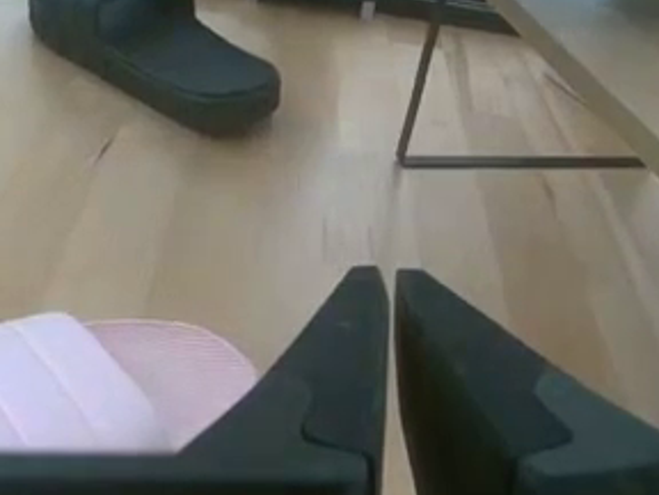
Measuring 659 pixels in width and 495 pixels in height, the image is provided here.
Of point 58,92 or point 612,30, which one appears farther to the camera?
point 58,92

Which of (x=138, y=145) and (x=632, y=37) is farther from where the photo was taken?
(x=138, y=145)

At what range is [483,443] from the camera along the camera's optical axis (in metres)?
0.071

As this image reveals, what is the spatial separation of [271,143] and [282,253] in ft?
0.362

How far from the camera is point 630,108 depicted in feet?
0.954

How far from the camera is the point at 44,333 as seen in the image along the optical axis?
0.284 meters

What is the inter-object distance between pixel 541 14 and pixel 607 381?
184 mm

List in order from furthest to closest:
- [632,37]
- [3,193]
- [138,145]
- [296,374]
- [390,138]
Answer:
[390,138]
[138,145]
[3,193]
[632,37]
[296,374]

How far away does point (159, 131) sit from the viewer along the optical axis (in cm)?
48.6

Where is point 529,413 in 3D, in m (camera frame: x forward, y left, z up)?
(0.068, -0.018, -0.015)

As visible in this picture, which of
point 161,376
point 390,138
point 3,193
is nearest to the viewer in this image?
point 161,376

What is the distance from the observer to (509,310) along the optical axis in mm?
412

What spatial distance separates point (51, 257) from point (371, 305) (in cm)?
32.6

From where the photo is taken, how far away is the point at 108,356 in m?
0.279

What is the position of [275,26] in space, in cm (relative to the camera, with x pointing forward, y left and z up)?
(64.1, 4.7, 19.2)

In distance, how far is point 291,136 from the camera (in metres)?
0.510

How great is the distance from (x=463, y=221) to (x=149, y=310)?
203 millimetres

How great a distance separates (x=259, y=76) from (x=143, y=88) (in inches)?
3.13

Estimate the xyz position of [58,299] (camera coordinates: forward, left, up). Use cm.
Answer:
(36.3, 13.2, -2.5)

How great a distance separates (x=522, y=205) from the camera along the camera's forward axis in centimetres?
49.1

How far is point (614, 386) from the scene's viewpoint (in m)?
0.381

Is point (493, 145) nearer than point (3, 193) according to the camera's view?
No
